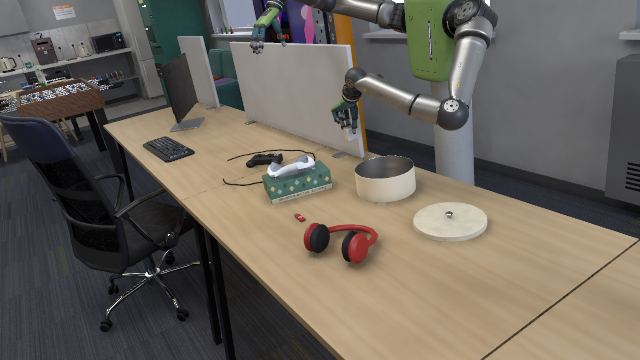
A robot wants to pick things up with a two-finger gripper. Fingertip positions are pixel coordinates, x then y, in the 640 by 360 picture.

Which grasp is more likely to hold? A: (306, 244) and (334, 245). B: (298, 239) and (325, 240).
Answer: B

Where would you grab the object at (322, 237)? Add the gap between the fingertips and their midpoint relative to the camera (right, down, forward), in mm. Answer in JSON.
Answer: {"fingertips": [[300, 237], [332, 233]], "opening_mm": 89, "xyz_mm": [-9, 152, 1256]}

